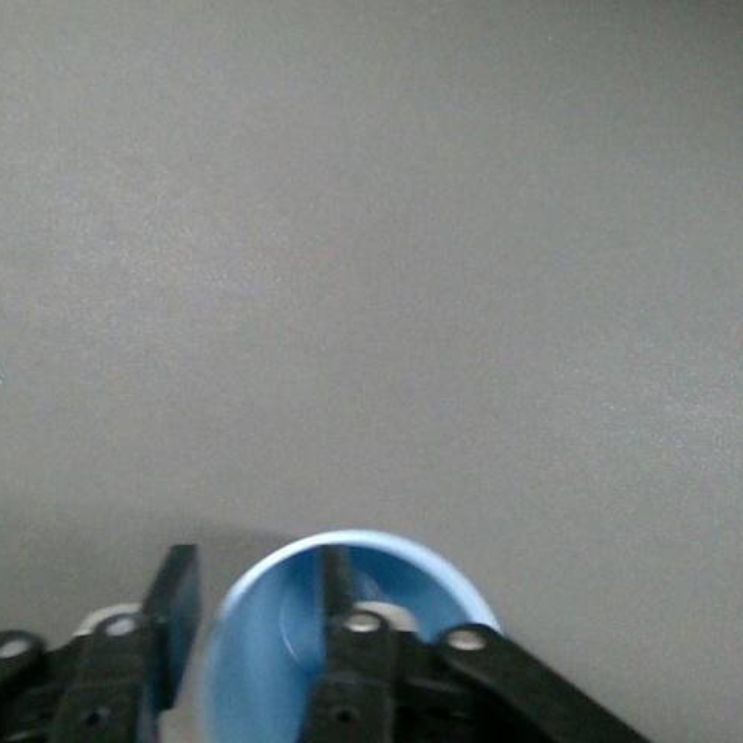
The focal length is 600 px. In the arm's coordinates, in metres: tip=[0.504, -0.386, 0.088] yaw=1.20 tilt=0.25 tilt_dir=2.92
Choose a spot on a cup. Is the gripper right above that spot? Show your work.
Cup: pixel (277, 667)
Spot straight below the gripper: (269, 581)
Offset right in the image: about 0.002 m
Offset up in the image: about -0.027 m
Image right, in the arm's axes = (cos(yaw), sin(yaw)) = (cos(1.20), sin(1.20)) = (0.362, 0.932)
Image up, in the arm's axes = (-sin(yaw), cos(yaw)) = (-0.932, 0.362)
Move = offset right * image right + offset up * image up = 0.002 * (0.362, 0.932) + (-0.027) * (-0.932, 0.362) = (0.026, -0.008) m
Target = tip + move = (0.504, -0.386) + (0.026, -0.008) = (0.530, -0.394) m
Distance to move = sqrt(0.026^2 + (-0.008)^2) = 0.027 m
Lined up (within 0.02 m)? 0.027 >= 0.02, so no
